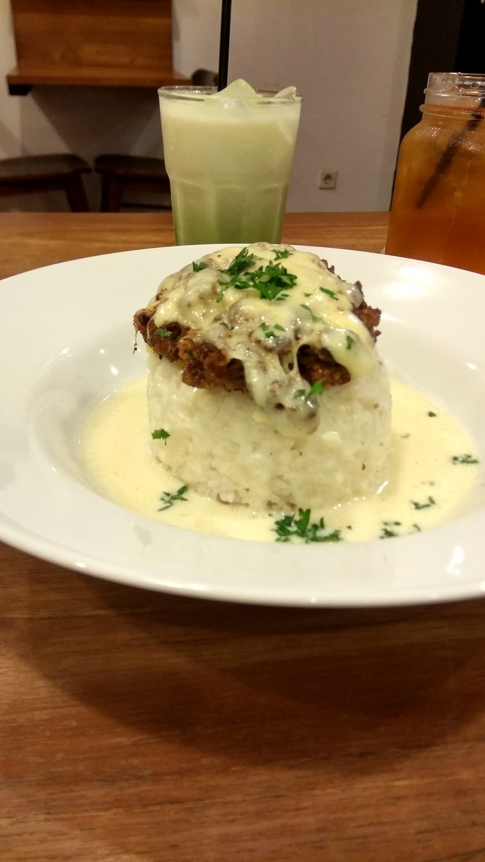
The green drink appears at a camera distance of 0.53 meters.
In camera coordinates, the rice mound has a depth of 0.37 meters.
From the viewpoint of this photo, the creamy white sauce at pixel (356, 519) is 0.37 meters away.
As the crow flies, the rice mound at pixel (270, 454) to the creamy white sauce at pixel (356, 519) is 0.04 meters.
